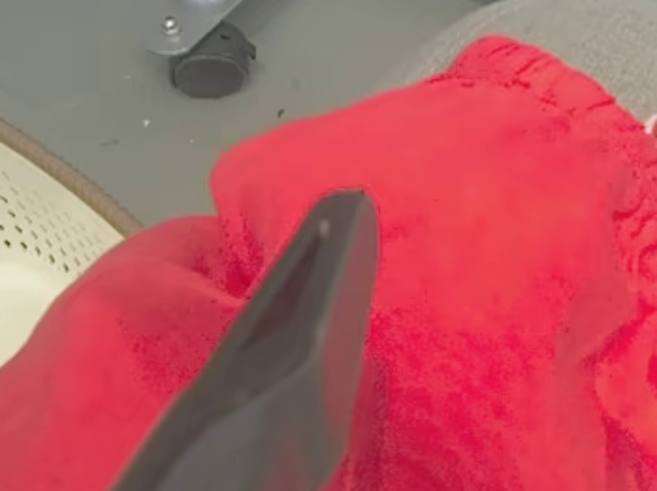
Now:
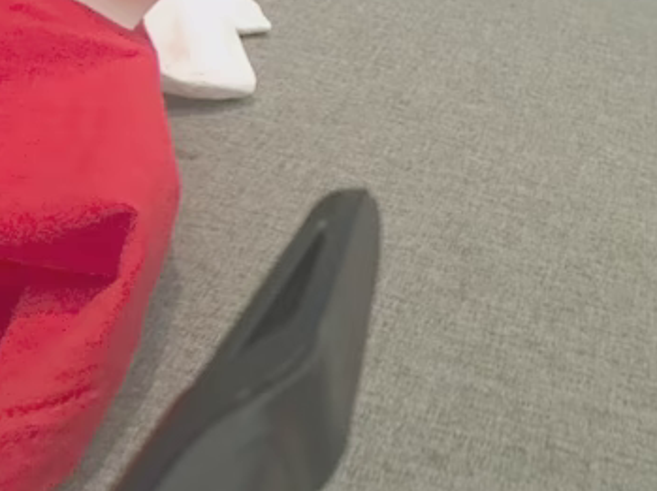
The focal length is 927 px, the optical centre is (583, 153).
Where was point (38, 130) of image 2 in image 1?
out of view
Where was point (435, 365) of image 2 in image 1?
out of view
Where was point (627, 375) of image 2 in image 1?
out of view
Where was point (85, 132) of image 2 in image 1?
out of view
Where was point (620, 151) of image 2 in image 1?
out of view
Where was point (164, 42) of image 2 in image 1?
out of view
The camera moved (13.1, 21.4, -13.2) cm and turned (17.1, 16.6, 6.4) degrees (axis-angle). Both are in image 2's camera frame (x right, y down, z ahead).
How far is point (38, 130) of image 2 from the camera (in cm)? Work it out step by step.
Same point in image 1: out of view, so can't triangulate
Depth ≈ 19.1 cm
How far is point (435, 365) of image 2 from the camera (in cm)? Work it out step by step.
Same point in image 1: out of view, so can't triangulate
Depth ≈ 21.4 cm
